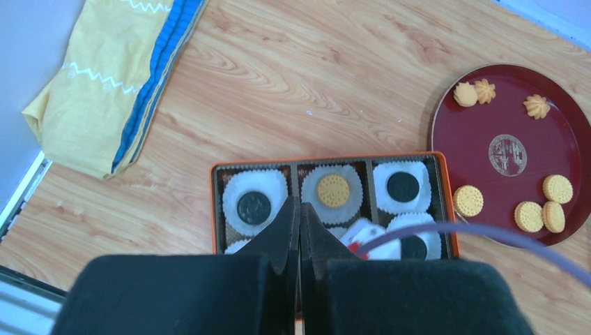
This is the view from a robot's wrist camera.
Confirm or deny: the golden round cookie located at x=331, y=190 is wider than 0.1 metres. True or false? false
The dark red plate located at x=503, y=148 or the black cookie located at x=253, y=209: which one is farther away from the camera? the dark red plate
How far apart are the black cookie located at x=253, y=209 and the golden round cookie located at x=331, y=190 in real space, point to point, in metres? 0.112 metres
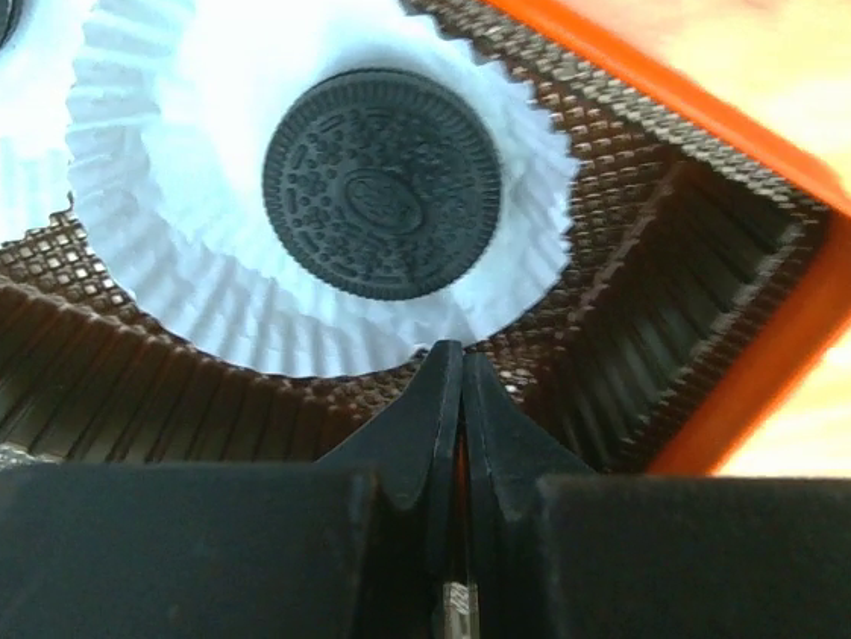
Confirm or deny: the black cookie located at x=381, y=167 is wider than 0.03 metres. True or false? true
